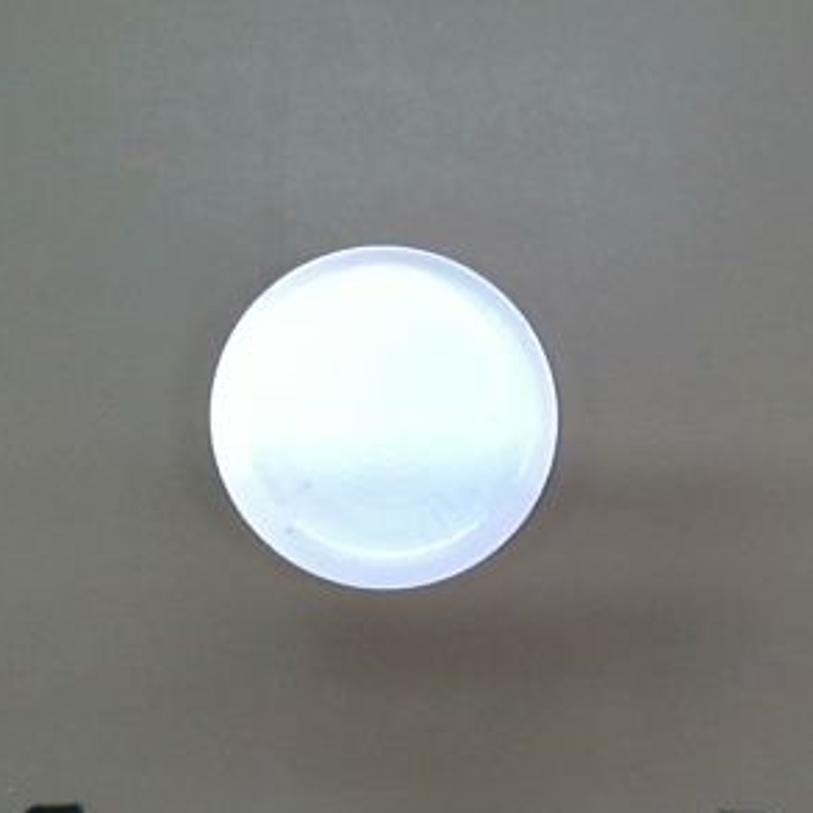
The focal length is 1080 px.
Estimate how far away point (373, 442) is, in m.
0.592
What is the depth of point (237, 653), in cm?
61.1
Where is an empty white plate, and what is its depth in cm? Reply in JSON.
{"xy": [387, 417], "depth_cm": 59.0}
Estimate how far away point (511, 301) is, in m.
0.584
